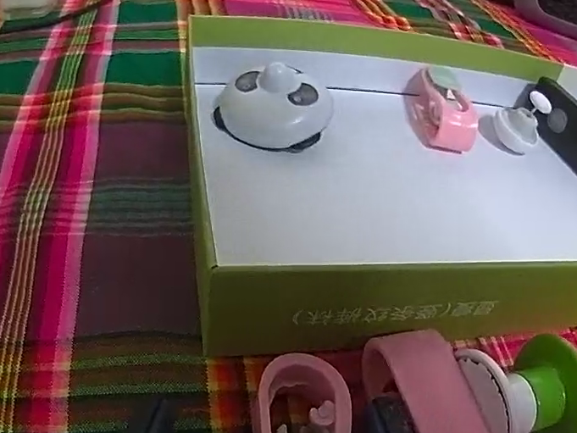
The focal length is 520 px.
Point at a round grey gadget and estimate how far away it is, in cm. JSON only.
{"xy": [271, 109], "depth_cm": 19.2}
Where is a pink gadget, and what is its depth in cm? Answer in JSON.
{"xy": [441, 109], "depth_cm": 20.3}
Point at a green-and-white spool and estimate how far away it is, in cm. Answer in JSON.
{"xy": [546, 393], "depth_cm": 11.4}
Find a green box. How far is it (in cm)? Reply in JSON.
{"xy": [436, 308], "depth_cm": 13.4}
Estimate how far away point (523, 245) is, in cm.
18.5
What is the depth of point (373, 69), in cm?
23.0
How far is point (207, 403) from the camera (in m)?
0.130
